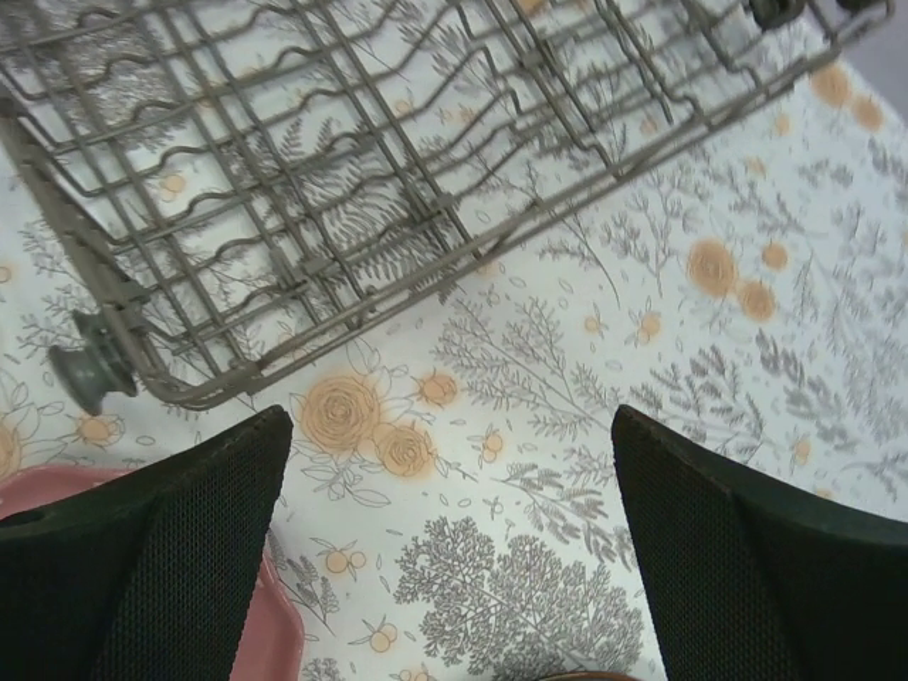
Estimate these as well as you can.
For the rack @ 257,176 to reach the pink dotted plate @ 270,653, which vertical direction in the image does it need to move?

Down.

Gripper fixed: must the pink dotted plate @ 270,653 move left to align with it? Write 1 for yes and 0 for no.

0

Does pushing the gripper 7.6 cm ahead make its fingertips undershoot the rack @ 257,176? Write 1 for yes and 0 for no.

1

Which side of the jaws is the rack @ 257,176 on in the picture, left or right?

Left.

